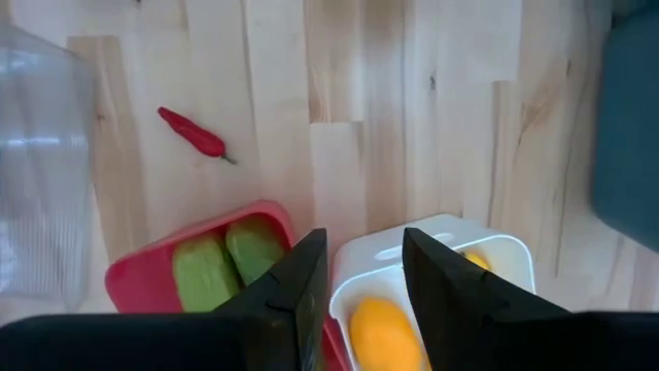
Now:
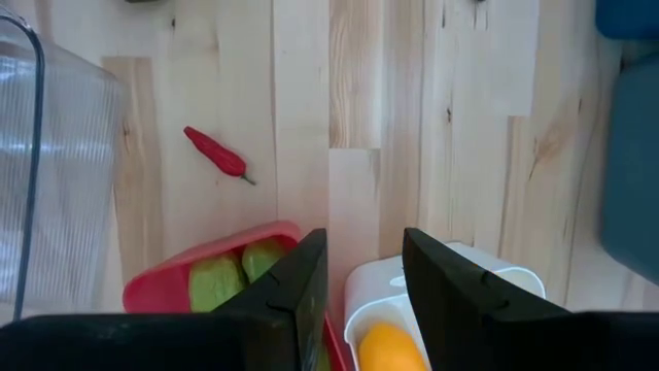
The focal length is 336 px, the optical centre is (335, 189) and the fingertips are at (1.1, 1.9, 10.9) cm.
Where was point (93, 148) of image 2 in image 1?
[67, 141]
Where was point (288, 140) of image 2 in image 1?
[268, 118]
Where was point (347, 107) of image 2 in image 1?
[326, 79]
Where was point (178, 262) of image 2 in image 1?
[161, 244]
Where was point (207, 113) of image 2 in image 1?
[181, 92]
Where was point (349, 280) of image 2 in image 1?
[337, 256]
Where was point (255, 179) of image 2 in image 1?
[236, 158]
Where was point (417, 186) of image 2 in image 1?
[403, 158]
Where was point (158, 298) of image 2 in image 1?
[142, 281]
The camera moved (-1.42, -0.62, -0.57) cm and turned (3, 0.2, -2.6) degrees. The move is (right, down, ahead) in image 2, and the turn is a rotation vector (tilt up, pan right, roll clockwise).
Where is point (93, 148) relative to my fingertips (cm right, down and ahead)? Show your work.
Same point in image 1: (67, 141)
Lens distortion: small
Corrected for the turn = (67, 141) rotated by (-3, -0.2, 2.6) degrees = (69, 147)
Parallax in x = 69 - 93 = -24 px
Pixels from centre = 69 - 335 = -266 px
Depth = (focal length × move right - pixels from centre × move ahead) / parallax = (336 × (-1.42) - (-266) × (-0.57)) / (-24) = (-477.12 - 151.62) / (-24) = -628.74 / (-24) = 26.2 cm
Right of the camera ≈ -19.2 cm
Down from the camera ≈ -3.2 cm
Offset = (right, down, depth) - fingertips = (-19.2, -3.2, 26.2) - (1.1, 1.9, 10.9) = (-20.3, -5.1, 15.3) cm
Is that point where the fingertips would close? no
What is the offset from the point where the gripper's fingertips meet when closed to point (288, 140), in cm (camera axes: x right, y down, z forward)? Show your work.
Same point in image 1: (268, 118)
Lens distortion: small
Corrected for the turn = (268, 118) rotated by (-3, -0.2, 2.6) degrees = (270, 133)
Parallax in x = 270 - 288 = -18 px
Pixels from centre = 270 - 335 = -65 px
Depth = (focal length × move right - pixels from centre × move ahead) / parallax = (336 × (-1.42) - (-65) × (-0.57)) / (-18) = (-477.12 - 37.05) / (-18) = -514.17 / (-18) = 28.6 cm
Right of the camera = (x - centre x) × depth / focal length = (288 - 335) × 28.6 / 336 = -4.0 cm
Down from the camera = (y - centre y) × depth / focal length = (140 - 189) × 28.6 / 336 = -4.2 cm
Offset = (right, down, depth) - fingertips = (-4.0, -4.2, 28.6) - (1.1, 1.9, 10.9) = (-5.1, -6.1, 17.7) cm
Is that point where the fingertips would close? no
